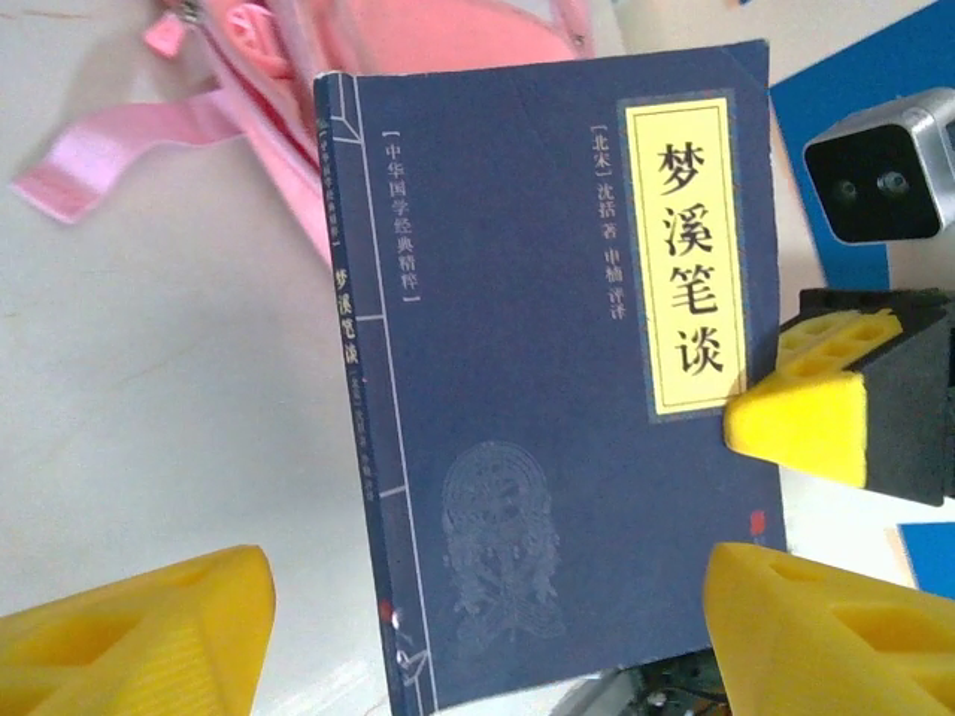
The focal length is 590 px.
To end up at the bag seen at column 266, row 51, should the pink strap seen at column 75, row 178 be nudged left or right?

right

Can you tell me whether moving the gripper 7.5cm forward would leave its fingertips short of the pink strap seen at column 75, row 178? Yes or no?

yes

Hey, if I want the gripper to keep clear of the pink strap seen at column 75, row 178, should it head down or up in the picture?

down

